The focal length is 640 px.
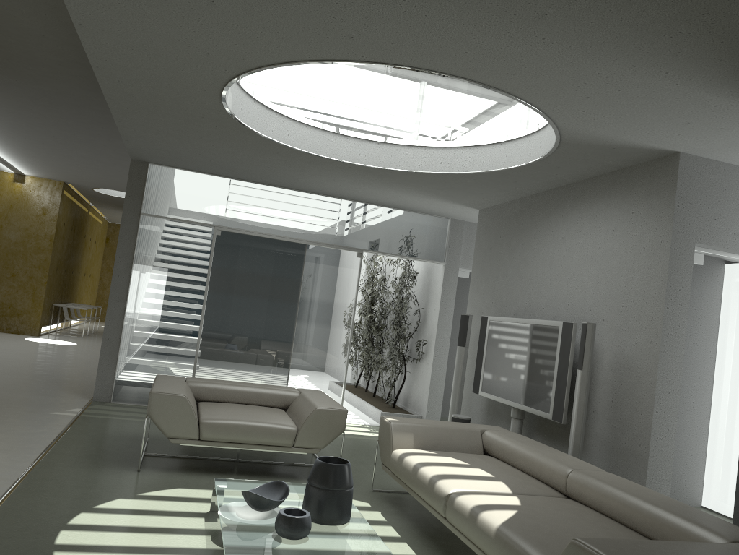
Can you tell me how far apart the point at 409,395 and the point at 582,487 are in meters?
5.19

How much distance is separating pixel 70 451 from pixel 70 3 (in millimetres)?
3207

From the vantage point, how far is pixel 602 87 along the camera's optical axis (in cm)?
349

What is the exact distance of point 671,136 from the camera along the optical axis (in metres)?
4.10

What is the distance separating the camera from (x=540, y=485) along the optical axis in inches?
153

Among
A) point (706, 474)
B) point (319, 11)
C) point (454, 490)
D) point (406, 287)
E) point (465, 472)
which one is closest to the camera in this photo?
point (319, 11)

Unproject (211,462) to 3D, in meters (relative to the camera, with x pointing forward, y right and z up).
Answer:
(5.05, -1.25, -1.46)

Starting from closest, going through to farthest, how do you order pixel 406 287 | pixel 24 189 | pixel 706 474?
pixel 706 474 → pixel 406 287 → pixel 24 189

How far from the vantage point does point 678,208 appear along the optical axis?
436 centimetres

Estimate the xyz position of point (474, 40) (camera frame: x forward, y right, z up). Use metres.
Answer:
(3.13, 0.51, 1.16)

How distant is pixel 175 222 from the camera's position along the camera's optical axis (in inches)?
287

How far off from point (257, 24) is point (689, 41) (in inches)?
81.1

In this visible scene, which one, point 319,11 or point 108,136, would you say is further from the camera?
point 108,136

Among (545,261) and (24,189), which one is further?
(24,189)

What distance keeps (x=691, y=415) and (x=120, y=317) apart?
568 cm

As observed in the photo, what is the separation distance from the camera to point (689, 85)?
331 cm

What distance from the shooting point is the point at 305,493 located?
340 cm

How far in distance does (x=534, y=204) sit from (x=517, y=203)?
341 millimetres

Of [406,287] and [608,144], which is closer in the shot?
[608,144]

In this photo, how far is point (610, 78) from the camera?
3.35 meters

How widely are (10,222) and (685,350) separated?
13.1m

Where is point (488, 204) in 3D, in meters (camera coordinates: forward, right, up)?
(7.05, 1.32, 0.80)

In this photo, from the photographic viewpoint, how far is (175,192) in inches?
287
